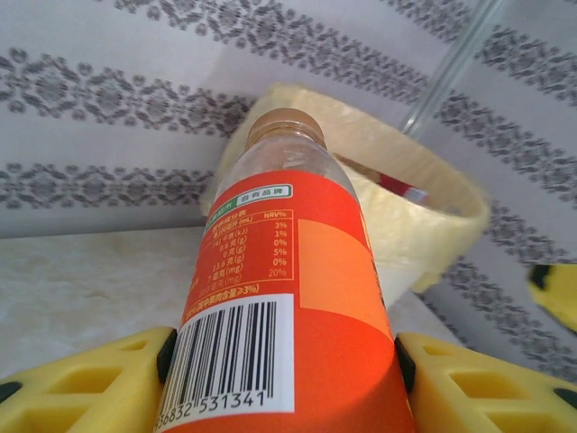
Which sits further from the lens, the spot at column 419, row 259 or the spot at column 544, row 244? the spot at column 544, row 244
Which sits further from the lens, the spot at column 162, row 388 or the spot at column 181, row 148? the spot at column 181, row 148
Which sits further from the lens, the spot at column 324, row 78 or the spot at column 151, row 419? the spot at column 324, row 78
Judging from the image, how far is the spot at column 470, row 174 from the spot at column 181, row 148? about 58 cm
